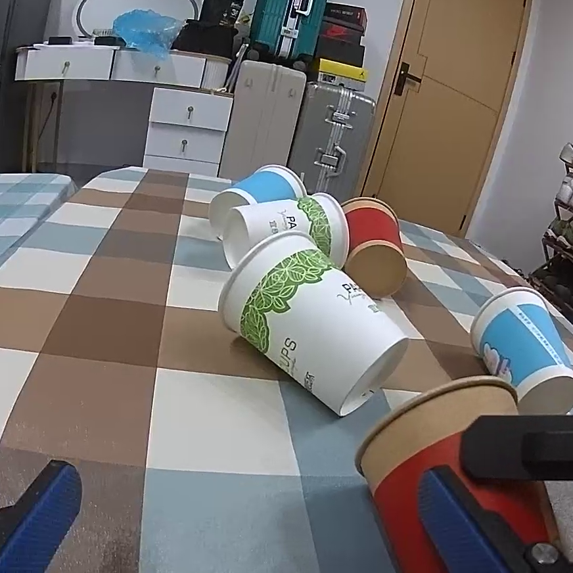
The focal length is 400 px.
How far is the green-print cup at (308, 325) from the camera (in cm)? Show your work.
Actual size ≈ 5.6 cm
Endpoints: (278, 364), (347, 277)
Size in pixels = √((347 − 278)² + (364 − 277)²) = 111 px
Distance from the camera = focal length × actual size / size in pixels = 400 × 5.6 / 111 = 20.2 cm
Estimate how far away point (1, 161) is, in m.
1.514
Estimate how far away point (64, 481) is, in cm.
9.9
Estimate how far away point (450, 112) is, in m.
2.058
